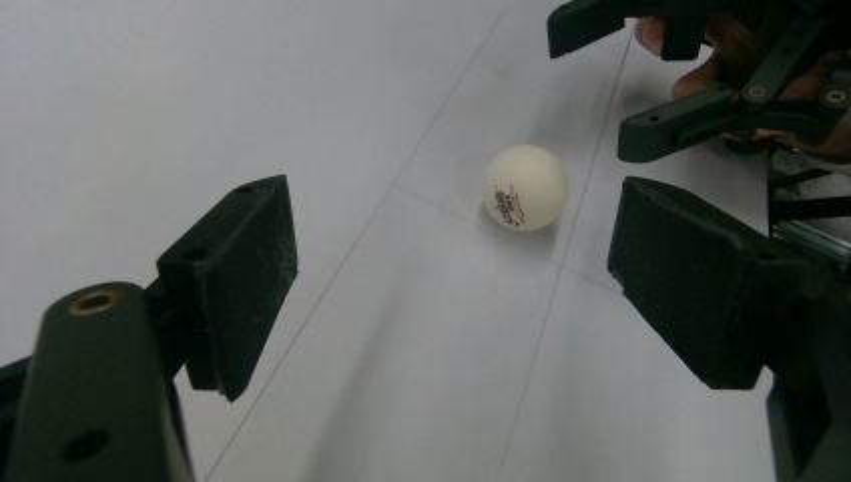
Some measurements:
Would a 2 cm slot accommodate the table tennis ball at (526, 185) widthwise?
no
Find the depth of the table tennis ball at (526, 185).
The table tennis ball at (526, 185) sits about 18.9 cm away.
